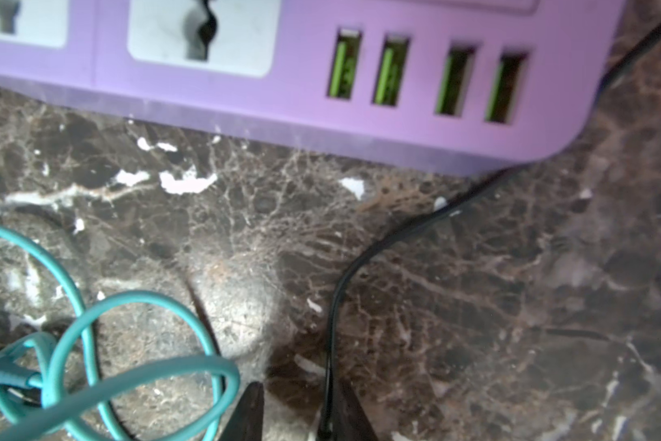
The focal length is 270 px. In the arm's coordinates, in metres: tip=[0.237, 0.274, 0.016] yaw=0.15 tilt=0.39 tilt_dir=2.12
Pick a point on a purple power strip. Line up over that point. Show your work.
Purple power strip: at (554, 23)
Going straight down, the gripper lands at: (298, 384)
Error right in the image ≈ 0.051 m
Error up in the image ≈ 0.092 m
Image right, in the arm's axes = (cos(yaw), sin(yaw)) = (cos(0.15), sin(0.15)) = (0.989, 0.149)
Image up, in the arm's axes = (-sin(yaw), cos(yaw)) = (-0.149, 0.989)
Move = error right × image right + error up × image up = 0.051 × (0.989, 0.149) + 0.092 × (-0.149, 0.989) = (0.037, 0.099) m
New position = tip + move = (0.237, 0.274) + (0.037, 0.099) = (0.274, 0.373) m
Distance to move = √(0.037² + 0.099²) = 0.106 m
Lined up to begin with (within 0.02 m)? 0.106 ≥ 0.02, so no
